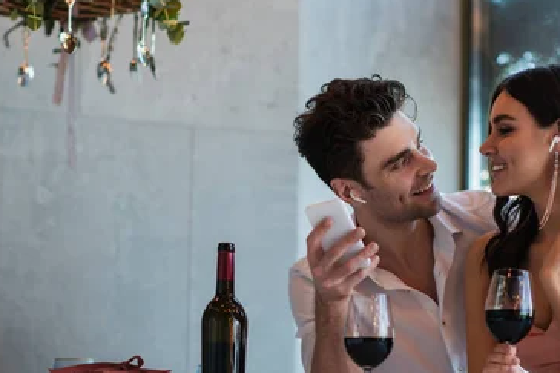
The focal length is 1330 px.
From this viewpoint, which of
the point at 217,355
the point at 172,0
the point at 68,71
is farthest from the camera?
the point at 68,71

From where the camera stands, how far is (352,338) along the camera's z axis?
83.6 inches

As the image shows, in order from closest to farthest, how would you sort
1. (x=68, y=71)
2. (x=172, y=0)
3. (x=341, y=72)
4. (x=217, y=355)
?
(x=217, y=355) → (x=172, y=0) → (x=68, y=71) → (x=341, y=72)

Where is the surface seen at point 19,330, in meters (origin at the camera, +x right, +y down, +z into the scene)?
(-0.76, 0.42, 3.89)

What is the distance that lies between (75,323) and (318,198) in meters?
1.09

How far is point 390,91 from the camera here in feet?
10.4

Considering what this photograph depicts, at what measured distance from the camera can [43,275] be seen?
3939mm

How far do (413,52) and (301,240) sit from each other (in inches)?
41.3

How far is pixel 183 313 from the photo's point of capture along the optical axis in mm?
4165

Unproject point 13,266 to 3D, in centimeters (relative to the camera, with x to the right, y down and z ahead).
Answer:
(-78, 23, 389)

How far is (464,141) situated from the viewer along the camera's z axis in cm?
522

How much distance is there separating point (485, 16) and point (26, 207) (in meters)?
2.17

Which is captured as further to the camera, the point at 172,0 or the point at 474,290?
the point at 172,0

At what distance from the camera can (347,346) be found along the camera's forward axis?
214 cm

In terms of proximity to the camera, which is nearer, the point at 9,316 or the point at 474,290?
the point at 474,290

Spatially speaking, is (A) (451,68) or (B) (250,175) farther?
(A) (451,68)

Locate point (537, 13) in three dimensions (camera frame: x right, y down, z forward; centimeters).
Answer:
(99, -67, 510)

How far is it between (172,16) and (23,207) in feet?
2.88

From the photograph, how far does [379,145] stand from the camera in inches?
123

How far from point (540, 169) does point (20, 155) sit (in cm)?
175

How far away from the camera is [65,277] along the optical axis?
13.0 ft

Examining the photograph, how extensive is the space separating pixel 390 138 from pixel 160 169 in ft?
4.03

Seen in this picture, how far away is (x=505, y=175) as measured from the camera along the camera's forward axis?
2.80 meters
